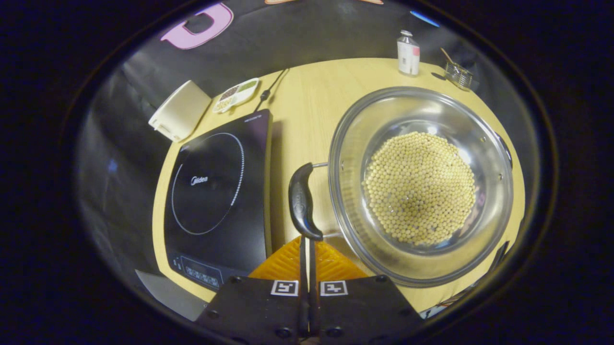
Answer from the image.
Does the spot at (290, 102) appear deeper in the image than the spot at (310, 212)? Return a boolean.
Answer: true
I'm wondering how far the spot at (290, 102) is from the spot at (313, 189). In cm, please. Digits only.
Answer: 23.9
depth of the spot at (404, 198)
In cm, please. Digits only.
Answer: 17.4
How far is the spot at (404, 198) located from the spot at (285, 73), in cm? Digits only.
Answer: 52.8
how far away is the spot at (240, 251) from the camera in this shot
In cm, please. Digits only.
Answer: 15.4
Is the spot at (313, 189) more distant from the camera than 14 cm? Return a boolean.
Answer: true
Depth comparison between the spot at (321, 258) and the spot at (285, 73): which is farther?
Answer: spot at (285, 73)
